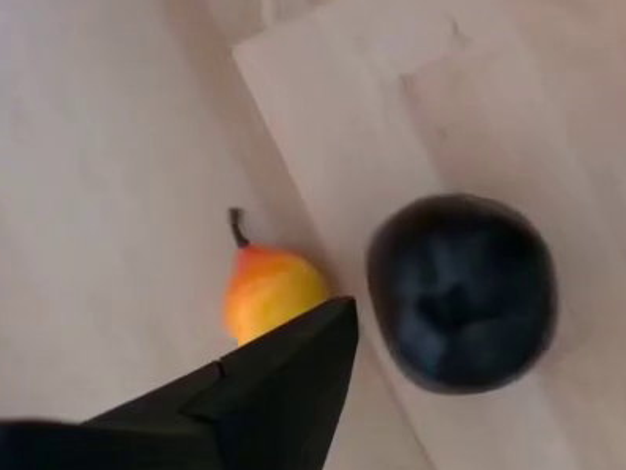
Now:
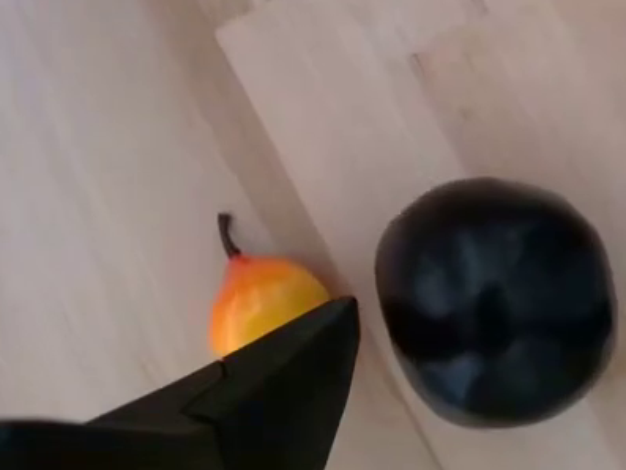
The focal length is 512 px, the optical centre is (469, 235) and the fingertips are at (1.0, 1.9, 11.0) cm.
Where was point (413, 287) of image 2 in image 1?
[396, 282]
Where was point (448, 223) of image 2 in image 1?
[424, 231]
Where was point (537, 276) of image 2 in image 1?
[495, 277]
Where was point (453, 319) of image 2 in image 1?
[426, 309]
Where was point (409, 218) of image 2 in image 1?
[393, 225]
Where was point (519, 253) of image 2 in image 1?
[481, 258]
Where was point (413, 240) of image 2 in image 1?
[396, 244]
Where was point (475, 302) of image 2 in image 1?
[444, 296]
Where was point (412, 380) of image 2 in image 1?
[392, 355]
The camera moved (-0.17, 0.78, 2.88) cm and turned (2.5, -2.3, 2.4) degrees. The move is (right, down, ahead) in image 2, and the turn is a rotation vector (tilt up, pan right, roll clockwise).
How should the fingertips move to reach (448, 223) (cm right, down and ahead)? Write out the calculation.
Match in image 1: (424, 231)
Lens distortion: small
Corrected for the turn = (424, 231) rotated by (-2.5, 2.3, -2.4) degrees = (445, 255)
Parallax in y = 255 - 223 = 32 px
Pixels from centre = 255 - 235 = 20 px
Depth = (focal length · move down - pixels from centre · move ahead) / parallax = (512 · 0.78 - 20 · 2.88) / 32 = (399.36 - 57.6) / 32 = 341.76 / 32 = 10.7 cm
Right of the camera = (x - centre x) · depth / focal length = (448 - 469) · 10.7 / 512 = -0.4 cm
Down from the camera = (y - centre y) · depth / focal length = (223 - 235) · 10.7 / 512 = -0.3 cm
Offset = (right, down, depth) - fingertips = (-0.4, -0.3, 10.7) - (1.0, 1.9, 11.0) = (-1.4, -2.2, -0.3) cm
If I closed now, would that point be between the fingertips? no
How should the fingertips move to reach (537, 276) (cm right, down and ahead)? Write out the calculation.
Match in image 1: (495, 277)
Lens distortion: small
Corrected for the turn = (495, 277) rotated by (-2.5, 2.3, -2.4) degrees = (518, 298)
Parallax in y = 298 - 276 = 22 px
Pixels from centre = 298 - 235 = 63 px
Depth = (focal length · move down - pixels from centre · move ahead) / parallax = (512 · 0.78 - 63 · 2.88) / 22 = (399.36 - 181.44) / 22 = 217.92 / 22 = 9.9 cm
Right of the camera = (x - centre x) · depth / focal length = (537 - 469) · 9.9 / 512 = 1.3 cm
Down from the camera = (y - centre y) · depth / focal length = (276 - 235) · 9.9 / 512 = 0.8 cm
Offset = (right, down, depth) - fingertips = (1.3, 0.8, 9.9) - (1.0, 1.9, 11.0) = (0.3, -1.1, -1.1) cm
If I closed now, would that point be between the fingertips? maybe
